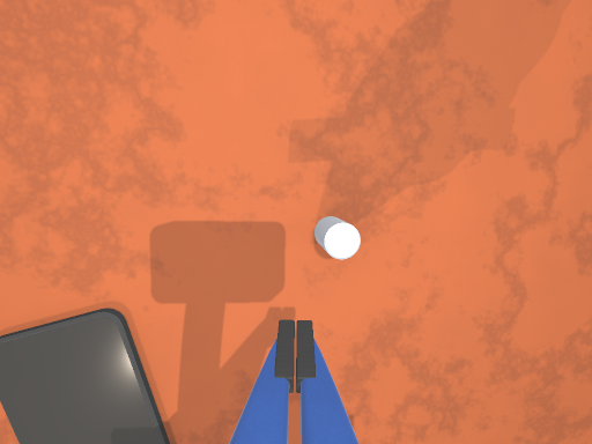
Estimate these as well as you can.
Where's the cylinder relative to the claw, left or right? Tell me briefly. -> Right, I think.
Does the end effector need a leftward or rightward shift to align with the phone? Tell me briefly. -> Left for the phone.
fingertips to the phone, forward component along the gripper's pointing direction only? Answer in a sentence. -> That'd be 1.8 centimetres.
